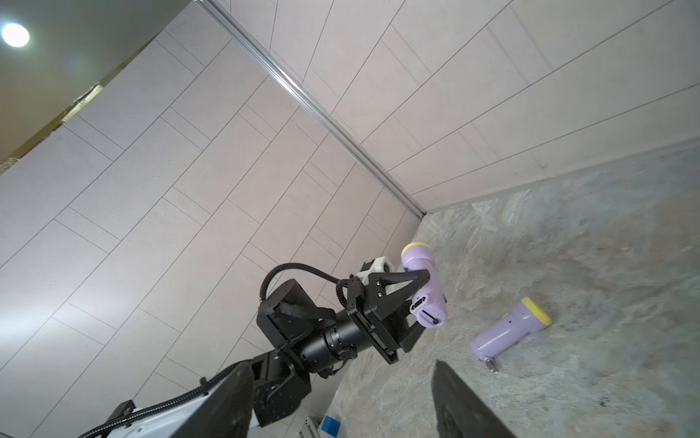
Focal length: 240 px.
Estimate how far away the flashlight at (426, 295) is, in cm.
34.4
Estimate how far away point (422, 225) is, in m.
0.855
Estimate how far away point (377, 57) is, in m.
0.561
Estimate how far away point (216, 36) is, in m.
0.716
